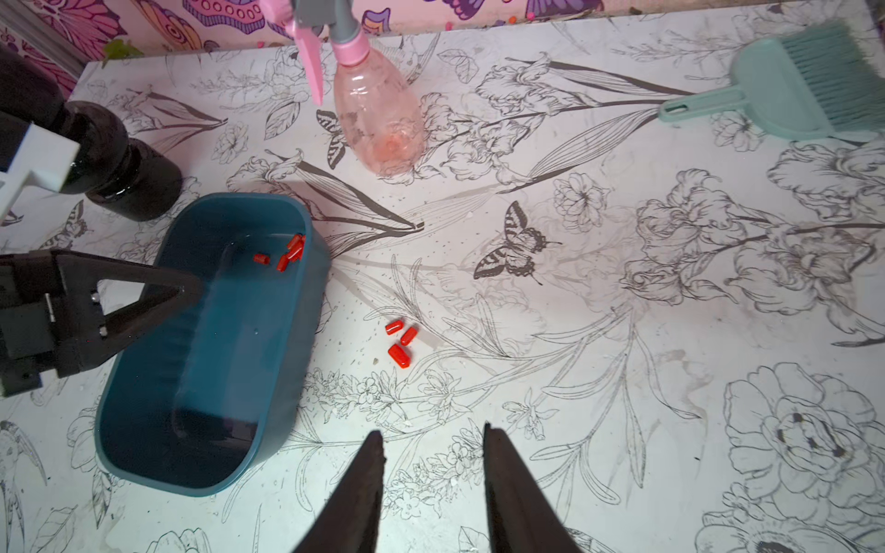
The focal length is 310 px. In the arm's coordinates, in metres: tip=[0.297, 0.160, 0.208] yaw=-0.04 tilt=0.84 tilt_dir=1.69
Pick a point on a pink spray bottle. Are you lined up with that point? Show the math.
Pink spray bottle: at (379, 120)
Where the gripper would land if it went straight down: (474, 414)
Offset right in the picture: about -0.079 m
Offset up in the picture: about 0.248 m
Picture right, in the arm's axes = (cos(yaw), sin(yaw)) = (cos(-0.04), sin(-0.04)) = (0.999, -0.040)
Picture up, in the arm's axes = (-sin(yaw), cos(yaw)) = (0.040, 0.999)
Move = offset right * picture right + offset up * picture up = -0.079 * (0.999, -0.040) + 0.248 * (0.040, 0.999) = (-0.069, 0.251) m
Goal = tip + move = (0.297, 0.160) + (-0.069, 0.251) = (0.228, 0.411) m
Distance to move = sqrt((-0.069)^2 + 0.251^2) = 0.260 m
Lined up (within 0.02 m)? 0.260 >= 0.02, so no
